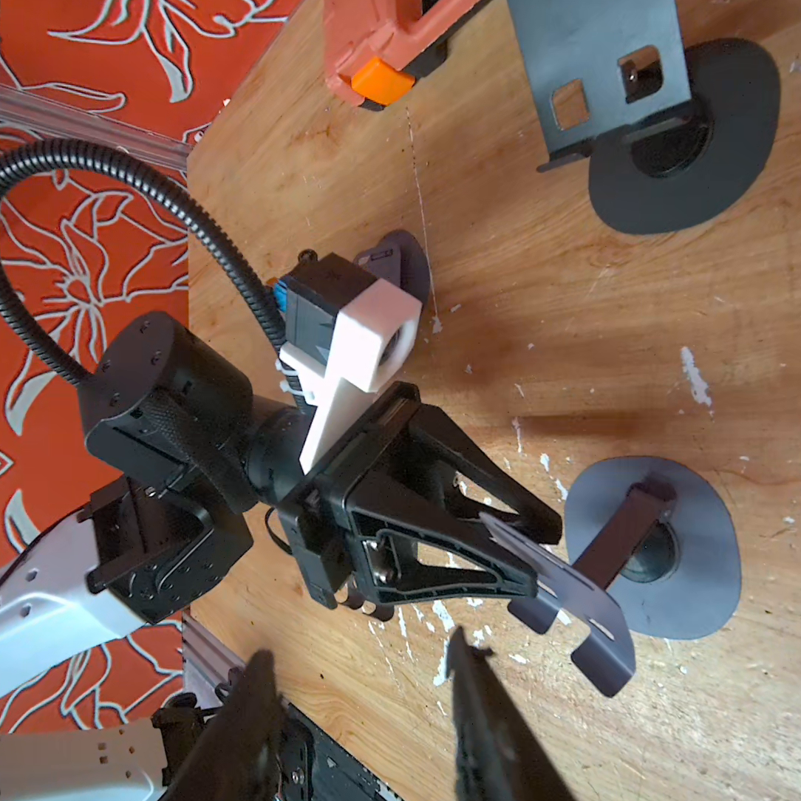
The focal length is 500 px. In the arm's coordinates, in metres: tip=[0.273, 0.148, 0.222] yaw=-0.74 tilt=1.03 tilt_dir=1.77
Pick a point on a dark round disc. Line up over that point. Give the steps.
Dark round disc: pixel (672, 180)
Spot straight below the gripper: (743, 541)
Error right in the picture ≈ -0.022 m
Error up in the picture ≈ 0.160 m
Picture right, in the arm's axes = (cos(yaw), sin(yaw)) = (cos(-0.74), sin(-0.74)) = (0.738, -0.674)
Picture up, in the arm's axes = (-sin(yaw), cos(yaw)) = (0.674, 0.738)
Move = error right × picture right + error up × picture up = -0.022 × (0.738, -0.674) + 0.160 × (0.674, 0.738) = (0.092, 0.133) m
New position = tip + move = (0.273, 0.148) + (0.092, 0.133) = (0.365, 0.281) m
Length of the move = √(0.092² + 0.133²) = 0.162 m
Lined up before the move (within 0.02 m)? 0.162 ≥ 0.02, so no
